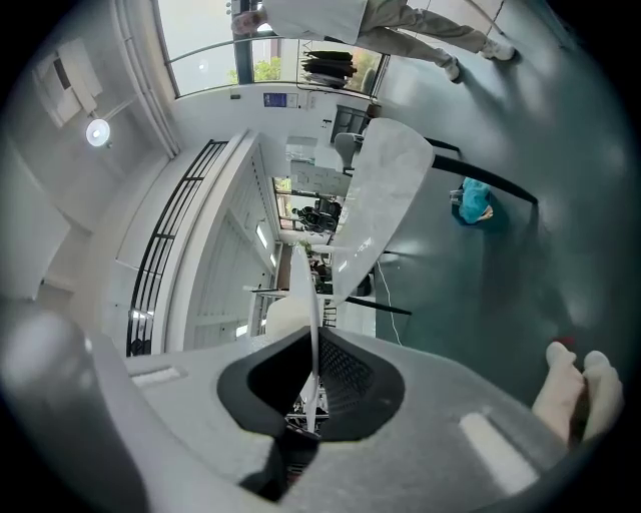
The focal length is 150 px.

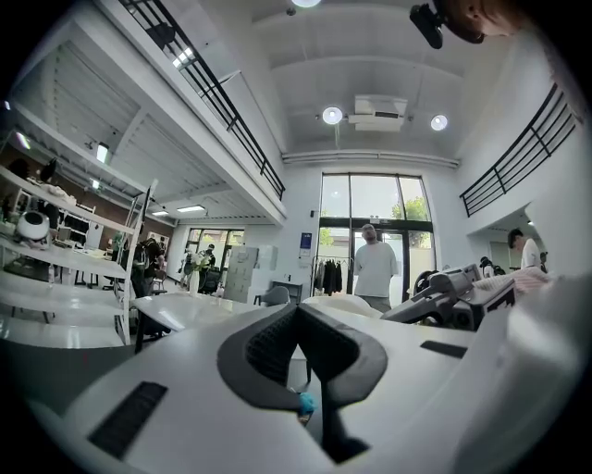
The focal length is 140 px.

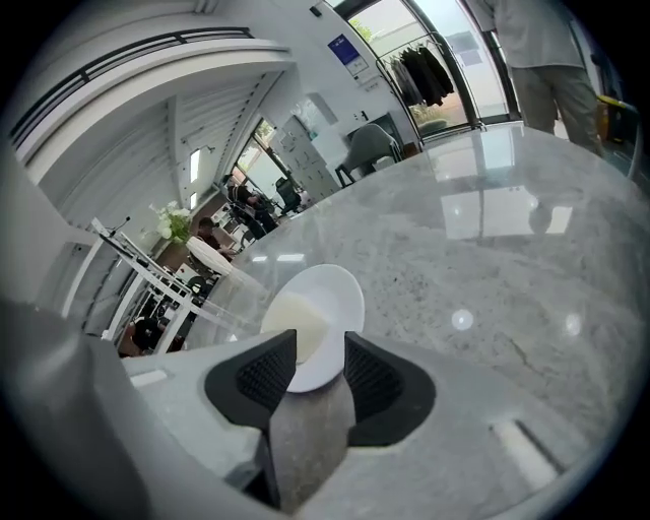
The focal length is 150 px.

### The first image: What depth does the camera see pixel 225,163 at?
Depth: 7.6 ft.

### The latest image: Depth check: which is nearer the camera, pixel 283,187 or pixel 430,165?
pixel 430,165

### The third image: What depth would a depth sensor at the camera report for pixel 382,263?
0.5 ft, roughly.

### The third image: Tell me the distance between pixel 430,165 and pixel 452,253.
0.7 ft or so.

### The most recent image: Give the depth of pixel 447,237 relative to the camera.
The camera is 0.4 ft from pixel 447,237.

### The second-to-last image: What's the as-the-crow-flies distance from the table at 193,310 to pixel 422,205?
~18.9 ft

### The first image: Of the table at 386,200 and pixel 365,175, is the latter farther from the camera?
yes

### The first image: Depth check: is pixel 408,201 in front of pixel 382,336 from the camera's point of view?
yes

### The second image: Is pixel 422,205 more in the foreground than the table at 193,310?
no

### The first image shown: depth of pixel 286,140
9.3 ft or so.

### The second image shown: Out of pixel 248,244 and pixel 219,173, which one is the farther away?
Pixel 248,244.

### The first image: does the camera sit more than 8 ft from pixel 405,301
no

